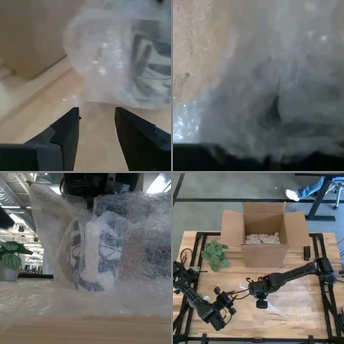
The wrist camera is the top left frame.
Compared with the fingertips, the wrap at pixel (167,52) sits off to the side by 9.5 cm to the right.
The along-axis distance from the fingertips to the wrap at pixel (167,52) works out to 8.8 cm.
